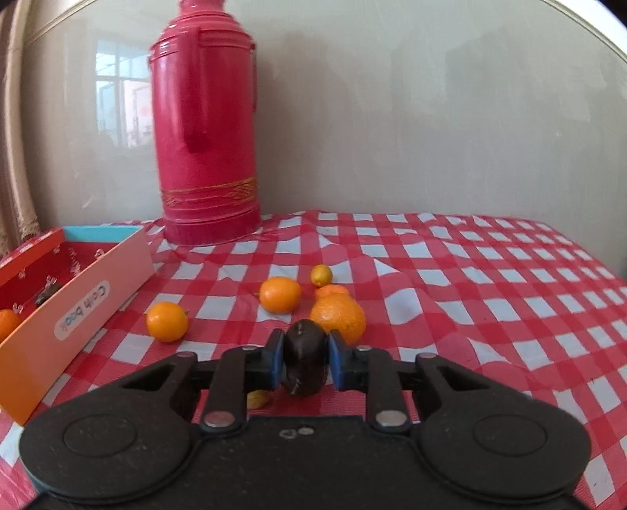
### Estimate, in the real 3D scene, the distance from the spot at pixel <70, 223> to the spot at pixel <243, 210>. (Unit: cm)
About 51.0 centimeters.

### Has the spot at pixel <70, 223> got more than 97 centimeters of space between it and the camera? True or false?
False.

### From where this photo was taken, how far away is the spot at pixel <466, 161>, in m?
About 0.458 meters.

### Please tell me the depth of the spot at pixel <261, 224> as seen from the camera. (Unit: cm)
About 43.8 centimeters.

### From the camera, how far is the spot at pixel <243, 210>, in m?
About 0.394 meters.

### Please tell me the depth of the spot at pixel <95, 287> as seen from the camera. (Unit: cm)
About 21.1 centimeters.

